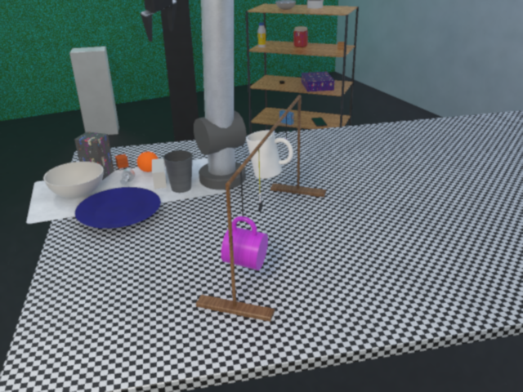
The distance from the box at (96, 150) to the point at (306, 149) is 69 centimeters.
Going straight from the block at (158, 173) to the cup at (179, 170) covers 8 centimeters.
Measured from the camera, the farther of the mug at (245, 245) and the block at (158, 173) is the block.
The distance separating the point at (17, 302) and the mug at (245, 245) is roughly 178 centimeters.
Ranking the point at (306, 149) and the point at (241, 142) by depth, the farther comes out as the point at (306, 149).
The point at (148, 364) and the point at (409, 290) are 55 centimeters apart.
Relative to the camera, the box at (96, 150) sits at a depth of 153 centimeters.
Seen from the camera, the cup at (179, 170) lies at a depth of 144 centimeters.
